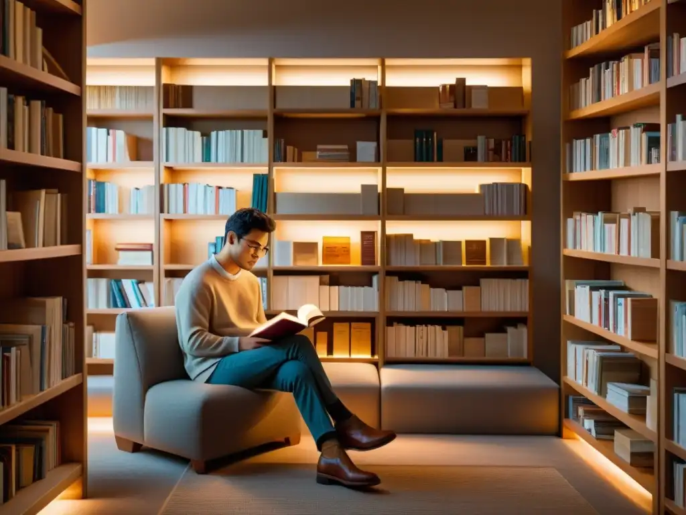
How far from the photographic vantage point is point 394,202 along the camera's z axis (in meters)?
5.71

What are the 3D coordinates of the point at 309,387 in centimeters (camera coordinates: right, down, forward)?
(-17, 68, 418)

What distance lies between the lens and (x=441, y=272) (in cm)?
601

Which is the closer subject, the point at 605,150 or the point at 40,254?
the point at 40,254

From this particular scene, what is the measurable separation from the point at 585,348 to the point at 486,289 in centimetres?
110

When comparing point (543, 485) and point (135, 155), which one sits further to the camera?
point (135, 155)

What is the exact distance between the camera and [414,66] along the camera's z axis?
5883mm

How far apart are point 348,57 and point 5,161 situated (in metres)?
3.07

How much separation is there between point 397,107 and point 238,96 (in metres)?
1.15

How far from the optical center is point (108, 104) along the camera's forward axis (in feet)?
19.0

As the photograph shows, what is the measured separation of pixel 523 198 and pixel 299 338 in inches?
85.7

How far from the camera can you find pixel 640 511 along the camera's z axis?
3764mm

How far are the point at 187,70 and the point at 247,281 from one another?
208cm

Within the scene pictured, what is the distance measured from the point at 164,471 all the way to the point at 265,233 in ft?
4.58

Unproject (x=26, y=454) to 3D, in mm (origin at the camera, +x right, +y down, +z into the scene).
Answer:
(-1353, 840, 3451)

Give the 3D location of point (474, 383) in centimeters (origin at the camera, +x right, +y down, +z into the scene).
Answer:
(84, 80, 517)

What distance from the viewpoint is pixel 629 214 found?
4.20 meters

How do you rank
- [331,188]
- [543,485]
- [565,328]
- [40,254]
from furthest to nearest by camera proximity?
[331,188], [565,328], [543,485], [40,254]

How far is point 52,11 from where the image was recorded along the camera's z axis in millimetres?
3680

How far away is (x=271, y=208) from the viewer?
18.8 feet

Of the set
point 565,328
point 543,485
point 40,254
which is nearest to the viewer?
point 40,254

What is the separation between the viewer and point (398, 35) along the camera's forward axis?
579 cm

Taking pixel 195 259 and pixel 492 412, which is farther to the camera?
pixel 195 259
